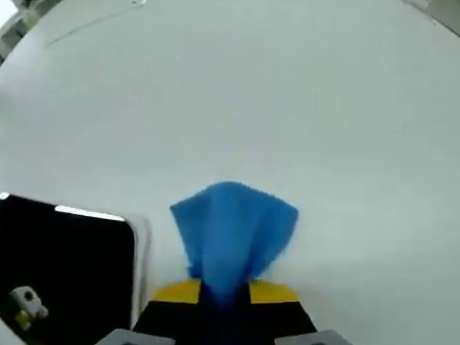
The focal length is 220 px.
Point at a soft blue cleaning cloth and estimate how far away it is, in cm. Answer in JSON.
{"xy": [236, 227], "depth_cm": 10.1}
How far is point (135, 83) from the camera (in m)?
0.191
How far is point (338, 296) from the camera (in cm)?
10.9
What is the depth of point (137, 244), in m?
0.134
